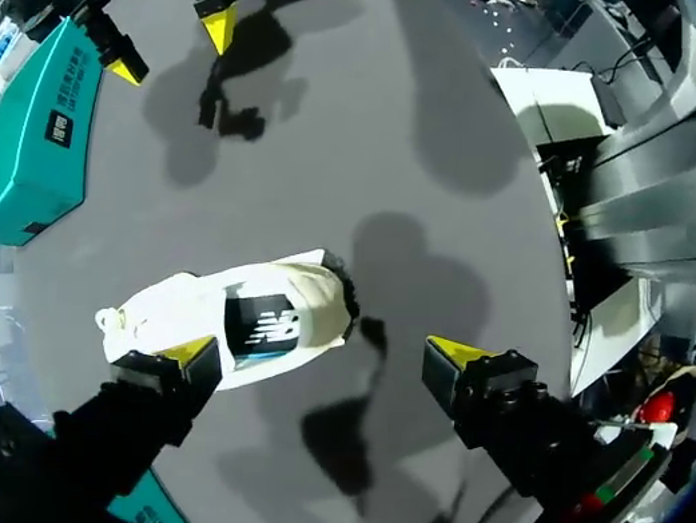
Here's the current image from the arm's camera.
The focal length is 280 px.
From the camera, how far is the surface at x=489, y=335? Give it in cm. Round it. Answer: 27 centimetres or so.
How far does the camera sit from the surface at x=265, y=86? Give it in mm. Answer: Looks like 279 millimetres.
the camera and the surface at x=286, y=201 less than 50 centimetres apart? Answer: yes
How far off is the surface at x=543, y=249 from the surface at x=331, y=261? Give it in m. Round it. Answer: That's roughly 0.24 metres.
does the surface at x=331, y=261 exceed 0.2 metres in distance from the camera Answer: yes
